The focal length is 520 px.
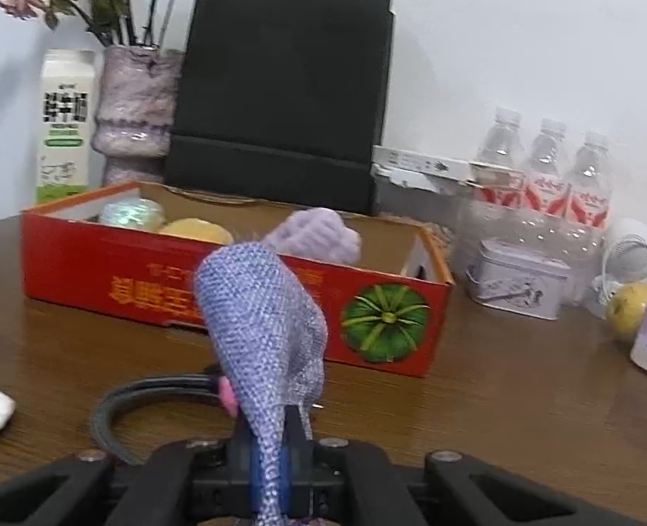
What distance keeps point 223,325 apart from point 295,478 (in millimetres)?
49

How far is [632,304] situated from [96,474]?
55.7 cm

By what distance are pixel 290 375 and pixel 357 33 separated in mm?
513

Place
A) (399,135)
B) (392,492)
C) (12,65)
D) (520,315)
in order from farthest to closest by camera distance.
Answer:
(12,65)
(399,135)
(520,315)
(392,492)

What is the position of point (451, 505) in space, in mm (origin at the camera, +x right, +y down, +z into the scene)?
(21, 38, 75)

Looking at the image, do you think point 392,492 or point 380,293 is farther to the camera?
point 380,293

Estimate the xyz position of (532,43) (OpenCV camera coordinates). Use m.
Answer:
(0.285, -0.294, 0.619)

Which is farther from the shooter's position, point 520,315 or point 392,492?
point 520,315

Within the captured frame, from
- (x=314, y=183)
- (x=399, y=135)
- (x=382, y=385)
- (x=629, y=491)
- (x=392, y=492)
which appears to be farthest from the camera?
(x=399, y=135)

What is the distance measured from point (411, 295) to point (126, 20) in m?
0.524

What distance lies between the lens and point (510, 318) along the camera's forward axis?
21.37 inches

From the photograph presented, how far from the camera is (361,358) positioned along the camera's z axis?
0.362m

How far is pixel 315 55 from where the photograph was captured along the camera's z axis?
0.573 metres

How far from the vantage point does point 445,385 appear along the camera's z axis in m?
0.360

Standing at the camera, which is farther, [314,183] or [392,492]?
[314,183]

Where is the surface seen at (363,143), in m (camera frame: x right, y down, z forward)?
(0.046, -0.135, 0.579)

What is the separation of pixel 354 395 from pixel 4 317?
264 millimetres

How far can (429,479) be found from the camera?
8.6cm

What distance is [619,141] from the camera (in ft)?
2.037

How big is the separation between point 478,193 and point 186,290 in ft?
1.270

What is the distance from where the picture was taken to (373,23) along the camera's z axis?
54.4cm

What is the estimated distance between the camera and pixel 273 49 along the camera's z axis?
584 mm

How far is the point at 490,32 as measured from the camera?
629 mm
